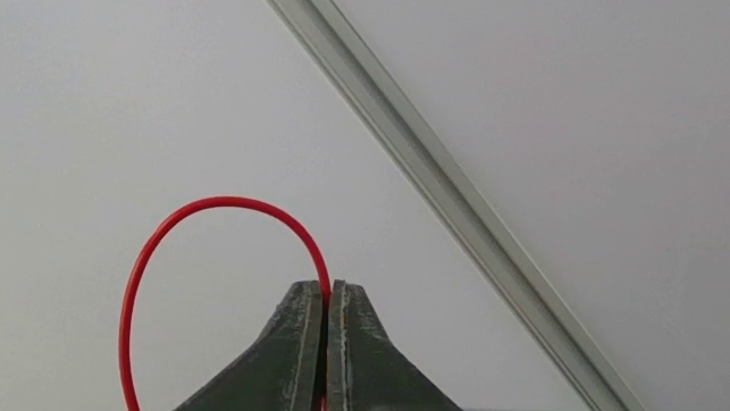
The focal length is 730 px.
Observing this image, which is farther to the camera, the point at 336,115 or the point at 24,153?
the point at 336,115

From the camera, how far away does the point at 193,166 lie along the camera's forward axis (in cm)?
52.0

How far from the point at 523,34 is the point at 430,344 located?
26.5 centimetres

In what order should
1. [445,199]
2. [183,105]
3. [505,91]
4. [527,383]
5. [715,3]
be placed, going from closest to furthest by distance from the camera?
[715,3], [505,91], [183,105], [445,199], [527,383]

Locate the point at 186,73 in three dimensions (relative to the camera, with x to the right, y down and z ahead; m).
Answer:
(-0.127, -0.093, 0.514)

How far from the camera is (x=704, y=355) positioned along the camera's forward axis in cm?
45.1

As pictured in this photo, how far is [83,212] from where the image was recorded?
0.503 metres

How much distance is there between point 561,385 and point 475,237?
0.150 meters

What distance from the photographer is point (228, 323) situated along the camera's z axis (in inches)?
21.00

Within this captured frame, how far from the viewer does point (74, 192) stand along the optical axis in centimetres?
50.0

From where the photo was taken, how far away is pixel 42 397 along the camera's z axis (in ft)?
1.648

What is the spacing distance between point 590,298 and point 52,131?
0.393 metres

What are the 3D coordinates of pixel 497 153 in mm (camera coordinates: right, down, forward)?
(87, -34, 491)

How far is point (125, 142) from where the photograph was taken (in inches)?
19.96

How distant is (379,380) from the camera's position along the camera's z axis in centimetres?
9.4

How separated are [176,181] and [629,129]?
30.1 centimetres

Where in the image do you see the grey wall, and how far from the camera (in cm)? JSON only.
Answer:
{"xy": [716, 70], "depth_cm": 33.9}
